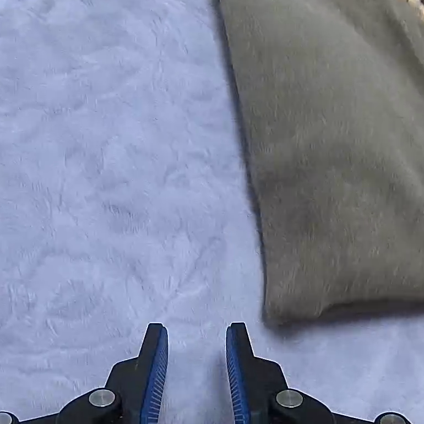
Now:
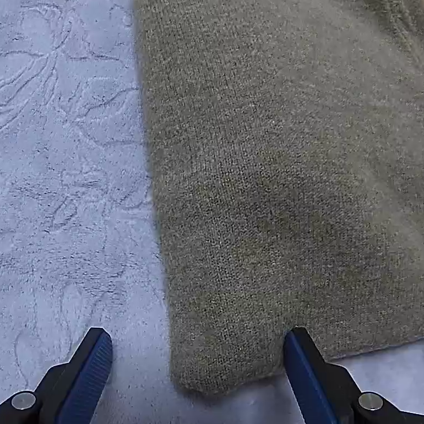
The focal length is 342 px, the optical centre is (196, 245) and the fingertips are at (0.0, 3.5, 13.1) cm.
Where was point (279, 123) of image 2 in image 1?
[336, 122]
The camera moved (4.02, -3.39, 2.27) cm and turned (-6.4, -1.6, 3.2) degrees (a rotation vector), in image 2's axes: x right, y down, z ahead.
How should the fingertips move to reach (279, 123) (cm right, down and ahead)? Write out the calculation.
Match in image 1: (336, 122)
Lens distortion: too large to triangulate
Depth ≈ 10.2 cm
Right of the camera ≈ 2.6 cm
Down from the camera ≈ -3.9 cm
From the fingertips = (right, down, depth) - fingertips = (2.6, -3.9, 10.2) - (0.0, 3.5, 13.1) = (2.6, -7.4, -2.9) cm
If I closed now, would that point be between the fingertips? no
